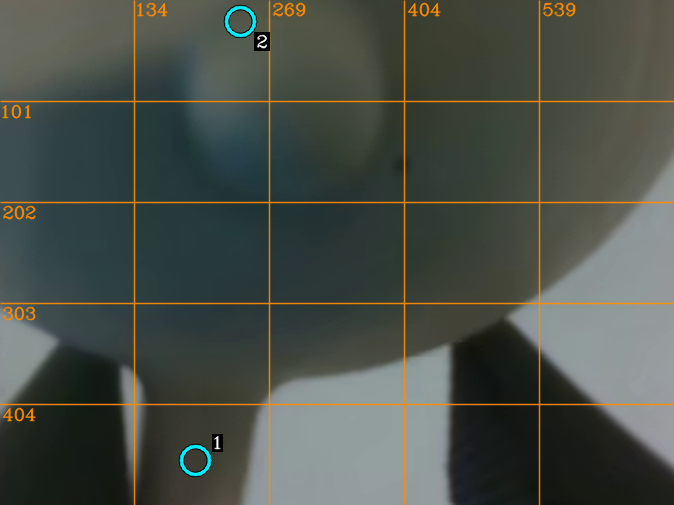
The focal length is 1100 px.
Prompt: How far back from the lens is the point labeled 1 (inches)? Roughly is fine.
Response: around 4 inches

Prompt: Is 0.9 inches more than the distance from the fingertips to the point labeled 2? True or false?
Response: false

